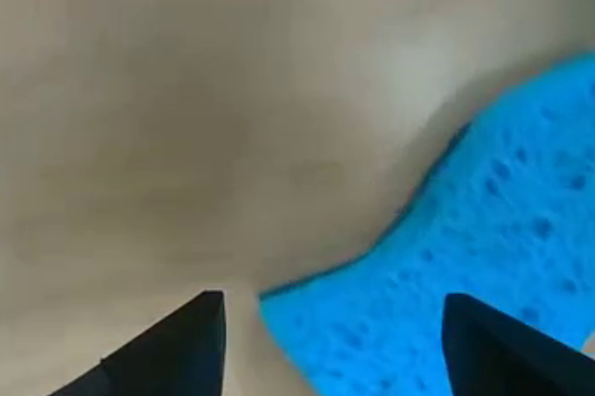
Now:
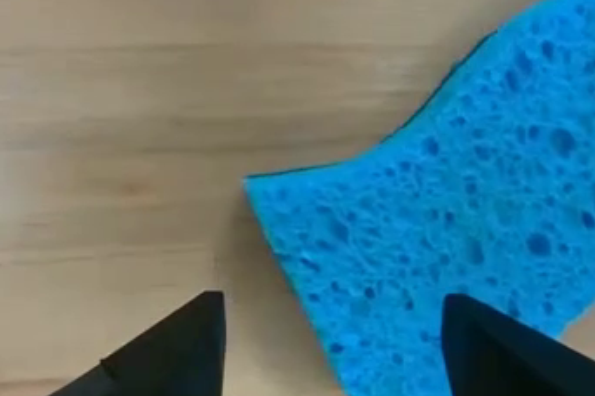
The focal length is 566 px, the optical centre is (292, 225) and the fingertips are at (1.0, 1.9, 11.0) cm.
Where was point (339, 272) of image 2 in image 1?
[358, 374]
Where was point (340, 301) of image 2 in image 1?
out of view
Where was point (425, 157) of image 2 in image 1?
[422, 264]
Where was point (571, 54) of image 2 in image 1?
[542, 154]
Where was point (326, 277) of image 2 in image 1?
[347, 380]
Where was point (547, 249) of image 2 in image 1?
[536, 317]
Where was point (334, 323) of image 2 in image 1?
out of view
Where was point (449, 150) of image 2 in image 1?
[443, 256]
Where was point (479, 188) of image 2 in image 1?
[472, 281]
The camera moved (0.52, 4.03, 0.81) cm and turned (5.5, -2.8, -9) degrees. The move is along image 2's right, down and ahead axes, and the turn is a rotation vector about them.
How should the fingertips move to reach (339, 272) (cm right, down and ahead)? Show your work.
Same point in image 1: (358, 374)
Lens distortion: small
With the camera's turn undone = (358, 374) rotated by (-5.5, 2.8, 9) degrees = (359, 446)
Disparity in y = 446 − 272 = 174 px
Pixels from centre = 446 − 225 = 221 px
Depth = (focal length × move down − pixels from centre × move ahead) / disparity = (566 × 4.03 − 221 × 0.81) / 174 = (2280.98 − 179.01) / 174 = 2101.97 / 174 = 12.1 cm
Right of the camera = (x − centre x) × depth / focal length = (339 − 292) × 12.1 / 566 = 1.0 cm
Down from the camera = (y − centre y) × depth / focal length = (272 − 225) × 12.1 / 566 = 1.0 cm
Offset = (right, down, depth) − fingertips = (1.0, 1.0, 12.1) − (1.0, 1.9, 11.0) = (0.0, -0.9, 1.1) cm
Between the fingers? maybe
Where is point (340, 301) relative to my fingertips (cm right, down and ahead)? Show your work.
Same point in image 1: out of view, so can't triangulate
Depth by eye ≈ 12.2 cm
Right of the camera = (x − centre x) × depth / focal length = (340 − 292) × 12.2 / 566 = 1.0 cm
Down from the camera = (y − centre y) × depth / focal length = (301 − 225) × 12.2 / 566 = 1.6 cm
Offset = (right, down, depth) − fingertips = (1.0, 1.6, 12.2) − (1.0, 1.9, 11.0) = (0.0, -0.3, 1.2) cm
Between the fingers? maybe
